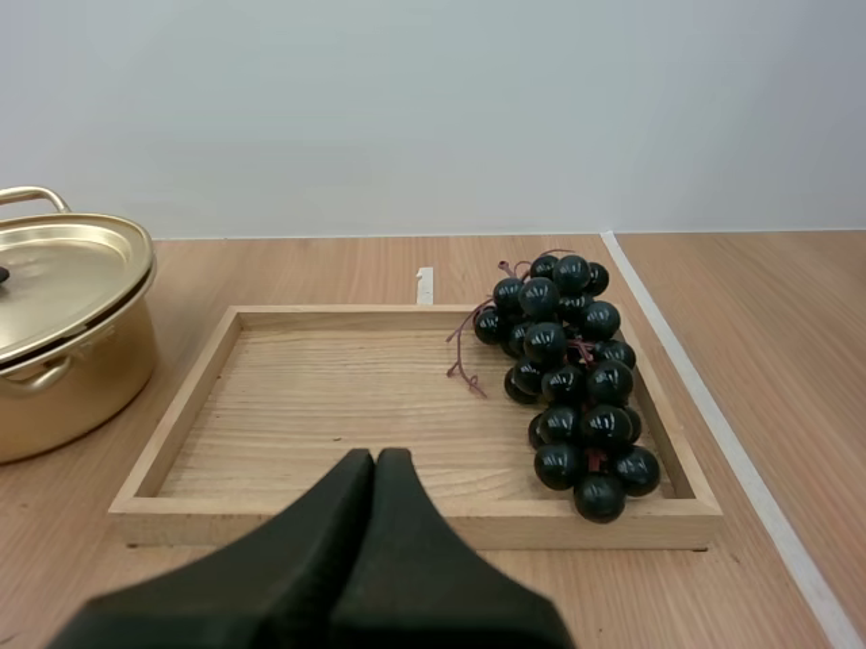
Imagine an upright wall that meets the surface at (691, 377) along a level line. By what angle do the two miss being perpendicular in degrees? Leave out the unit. 0
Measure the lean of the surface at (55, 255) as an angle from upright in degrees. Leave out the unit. 80
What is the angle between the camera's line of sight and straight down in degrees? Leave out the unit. 54
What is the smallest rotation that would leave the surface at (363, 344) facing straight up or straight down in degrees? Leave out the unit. 1
